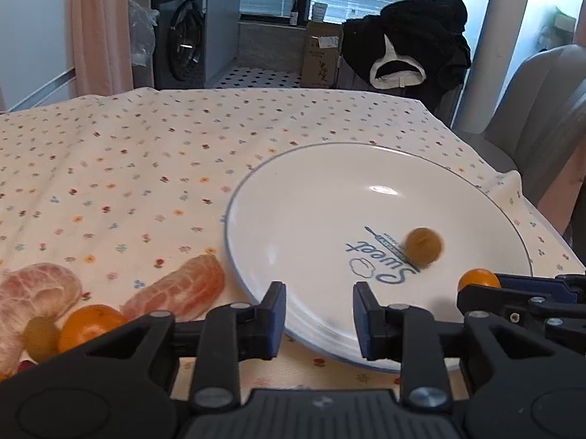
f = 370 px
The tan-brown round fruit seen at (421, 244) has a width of 27 mm.
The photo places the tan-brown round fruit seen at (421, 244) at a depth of 244 mm.
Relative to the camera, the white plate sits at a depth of 272 mm.
